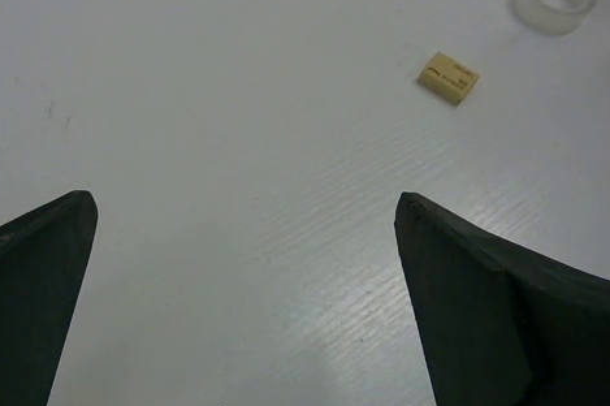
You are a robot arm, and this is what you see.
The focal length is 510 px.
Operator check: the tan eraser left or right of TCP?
Right.
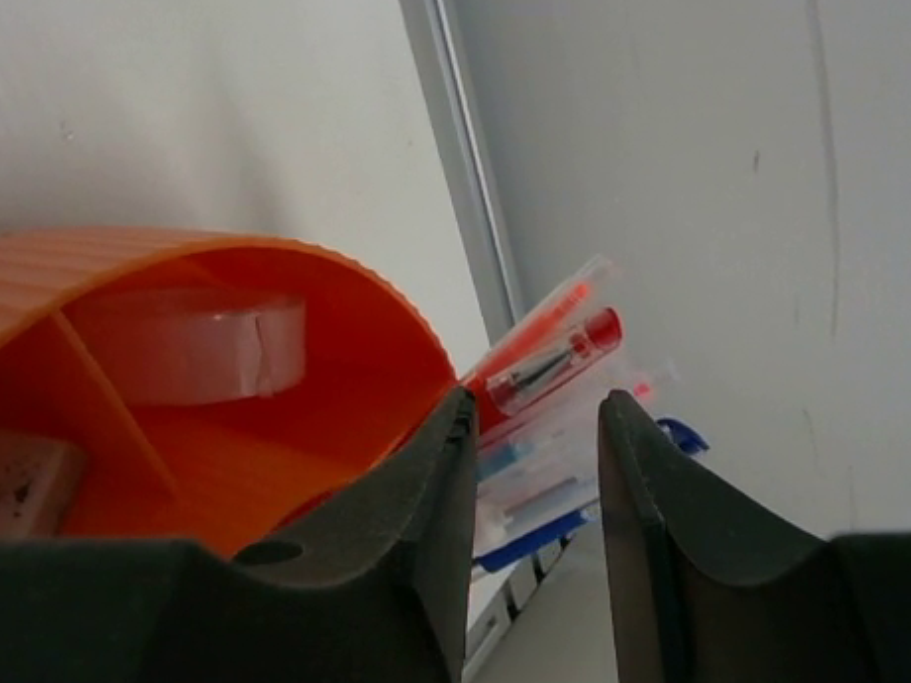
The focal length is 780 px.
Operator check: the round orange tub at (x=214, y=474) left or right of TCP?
Left.
